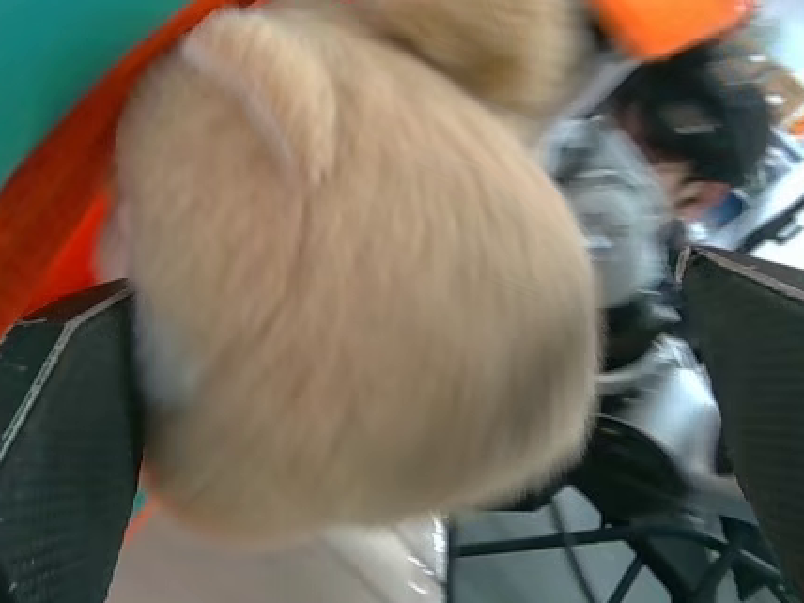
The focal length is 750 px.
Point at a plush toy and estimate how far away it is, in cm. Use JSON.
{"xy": [359, 250], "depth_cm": 8.3}
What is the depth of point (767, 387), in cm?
8.0
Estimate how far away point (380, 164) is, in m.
0.085
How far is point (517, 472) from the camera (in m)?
0.096
